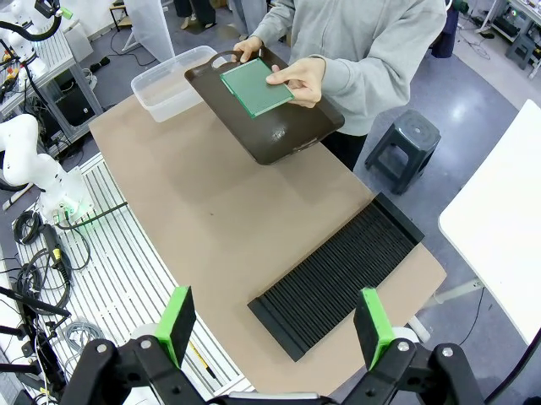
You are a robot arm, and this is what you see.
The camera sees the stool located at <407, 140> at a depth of 1548 mm.
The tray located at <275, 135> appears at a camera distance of 712 mm.
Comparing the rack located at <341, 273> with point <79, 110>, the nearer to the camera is the rack located at <341, 273>.
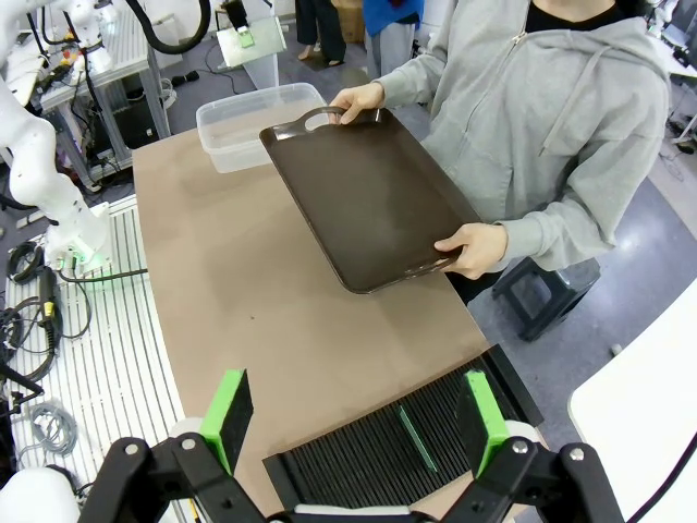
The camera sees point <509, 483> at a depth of 80 mm.
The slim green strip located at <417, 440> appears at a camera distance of 595 mm.
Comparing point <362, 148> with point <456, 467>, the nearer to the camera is point <456, 467>.
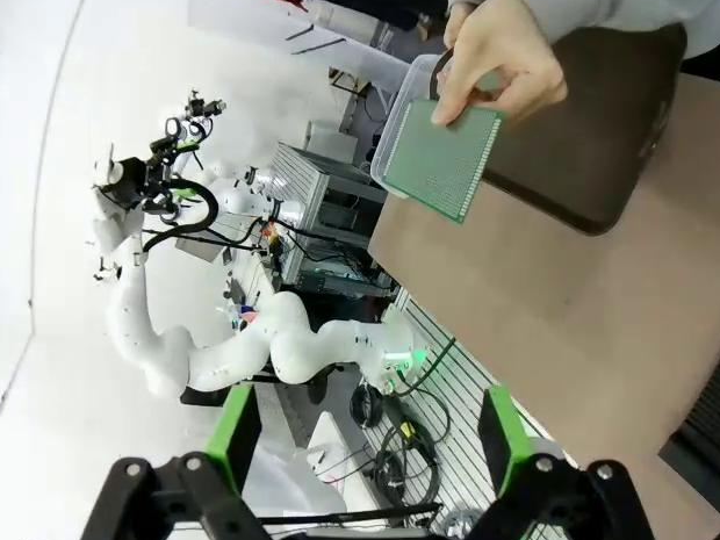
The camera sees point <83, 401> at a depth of 2483 mm.
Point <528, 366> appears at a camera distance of 639 mm.
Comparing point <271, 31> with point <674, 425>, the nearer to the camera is point <674, 425>.
